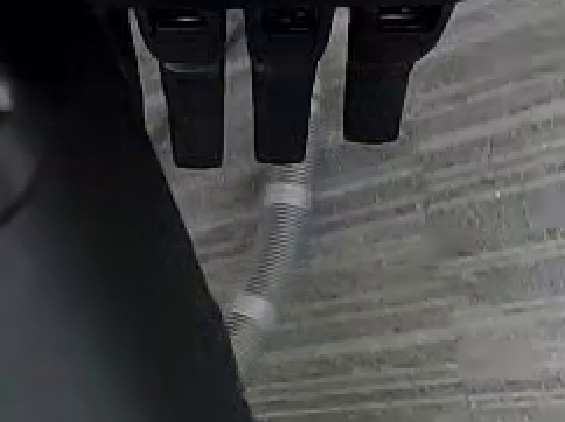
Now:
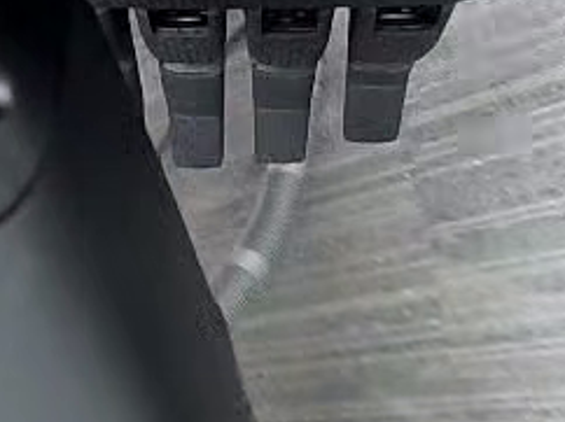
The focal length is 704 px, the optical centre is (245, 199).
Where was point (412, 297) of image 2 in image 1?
[425, 339]
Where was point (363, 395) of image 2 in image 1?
out of view
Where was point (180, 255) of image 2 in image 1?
on the gripper
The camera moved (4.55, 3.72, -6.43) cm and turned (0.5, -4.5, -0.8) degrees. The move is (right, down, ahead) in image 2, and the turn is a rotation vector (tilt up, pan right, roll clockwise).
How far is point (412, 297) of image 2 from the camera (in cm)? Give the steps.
Same point in image 1: (425, 339)
Lens distortion: small
Corrected for the turn = (425, 339) rotated by (-0.5, 4.5, 0.8) degrees = (484, 352)
Disparity in x = 484 - 412 = 72 px
Pixels from centre = 484 - 245 = 239 px
Depth = (focal length * move right - pixels from centre * move ahead) / disparity = (704 * 4.55 - 239 * (-6.43)) / 72 = (3203.2 - (-1536.77)) / 72 = 4739.97 / 72 = 65.8 cm
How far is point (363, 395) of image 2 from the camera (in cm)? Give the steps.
Same point in image 1: out of view, so can't triangulate
Estimated depth ≈ 67.8 cm
